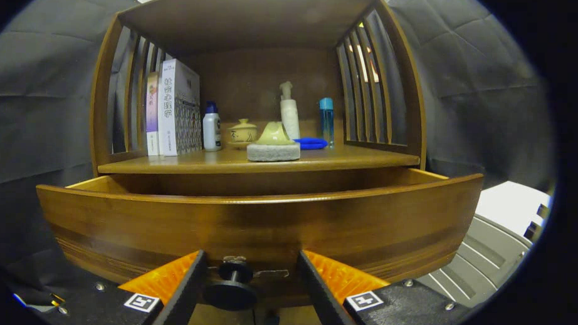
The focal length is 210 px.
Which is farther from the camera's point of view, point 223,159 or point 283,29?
point 283,29

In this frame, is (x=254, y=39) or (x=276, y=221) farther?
(x=254, y=39)

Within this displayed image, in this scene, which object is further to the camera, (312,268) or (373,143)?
(373,143)

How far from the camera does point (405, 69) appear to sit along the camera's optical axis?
0.850 ft

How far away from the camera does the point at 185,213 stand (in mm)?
126

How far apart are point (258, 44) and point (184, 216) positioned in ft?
1.99

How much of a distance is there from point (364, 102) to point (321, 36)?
263 millimetres

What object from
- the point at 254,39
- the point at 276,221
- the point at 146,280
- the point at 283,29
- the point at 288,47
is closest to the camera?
the point at 146,280

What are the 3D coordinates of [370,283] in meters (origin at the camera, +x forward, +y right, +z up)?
(0.088, 0.049, -0.075)

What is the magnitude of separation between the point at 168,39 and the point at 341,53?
0.50 metres

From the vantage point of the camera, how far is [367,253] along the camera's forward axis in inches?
5.89

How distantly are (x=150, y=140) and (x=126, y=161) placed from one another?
116 millimetres

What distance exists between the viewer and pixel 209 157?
0.34m

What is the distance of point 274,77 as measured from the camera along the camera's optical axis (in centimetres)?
56.8

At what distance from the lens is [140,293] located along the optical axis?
0.06 meters

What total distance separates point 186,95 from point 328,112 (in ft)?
1.15

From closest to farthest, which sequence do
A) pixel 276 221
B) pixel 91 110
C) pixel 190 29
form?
1. pixel 276 221
2. pixel 91 110
3. pixel 190 29

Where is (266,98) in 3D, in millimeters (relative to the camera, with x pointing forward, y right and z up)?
(573, -61, 217)

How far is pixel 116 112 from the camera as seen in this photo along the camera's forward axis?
2.230ft

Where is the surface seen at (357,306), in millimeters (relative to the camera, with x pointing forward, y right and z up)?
(63, 34, -70)

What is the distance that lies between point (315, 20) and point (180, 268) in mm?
583

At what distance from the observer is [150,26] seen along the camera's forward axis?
290 millimetres

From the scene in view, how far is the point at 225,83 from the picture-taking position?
1.816 feet
